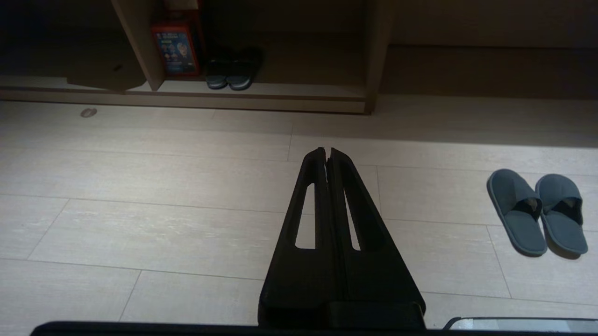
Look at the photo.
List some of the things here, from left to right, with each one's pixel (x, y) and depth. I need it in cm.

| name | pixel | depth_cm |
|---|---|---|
| red box | [177, 43] | 109.9 |
| wooden shelf cabinet | [329, 57] | 125.7 |
| gray slipper | [518, 207] | 83.6 |
| gray slipper | [562, 217] | 81.7 |

